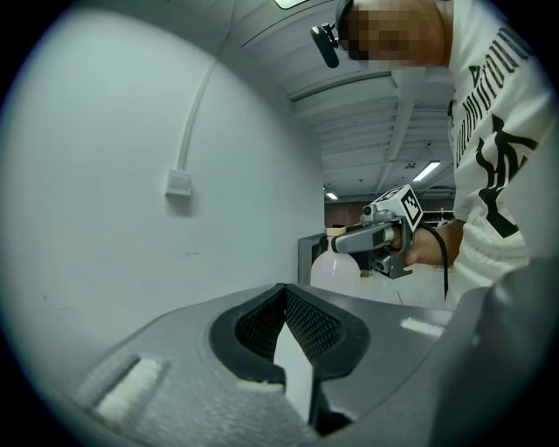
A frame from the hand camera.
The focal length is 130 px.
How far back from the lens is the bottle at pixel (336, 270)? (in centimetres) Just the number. 17.3
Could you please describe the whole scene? This is a fisheye view inside a room with a plain white wall on the left and a white ceiling with bright lights. On the right, a person wearing a white shirt with black lettering and something on their head holds a gripper device with a black-and-white marker on it, next to a pale bottle. The dark, textured jaws of the camera's own gripper are in the foreground.
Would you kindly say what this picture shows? A person in a white shirt with black lettering holds a gripper device beside a pale, rounded bottle, seen past the dark jaws of the camera's own gripper.
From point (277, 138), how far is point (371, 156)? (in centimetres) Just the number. 254.6
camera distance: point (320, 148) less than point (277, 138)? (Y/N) N
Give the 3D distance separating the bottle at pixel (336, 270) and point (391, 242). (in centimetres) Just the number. 10.9
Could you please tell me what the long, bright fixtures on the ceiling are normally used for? Lighting up the room.
